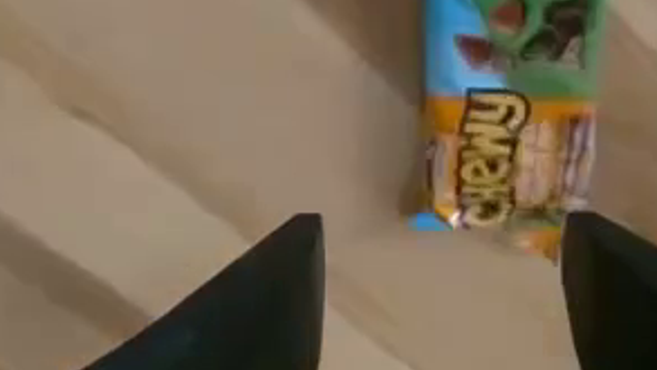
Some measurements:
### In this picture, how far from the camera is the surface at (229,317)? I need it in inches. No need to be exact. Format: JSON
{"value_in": 3}

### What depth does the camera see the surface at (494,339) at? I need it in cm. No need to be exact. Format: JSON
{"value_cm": 19}

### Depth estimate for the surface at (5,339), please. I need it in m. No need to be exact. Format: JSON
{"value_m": 0.20}

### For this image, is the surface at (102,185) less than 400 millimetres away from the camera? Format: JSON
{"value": true}

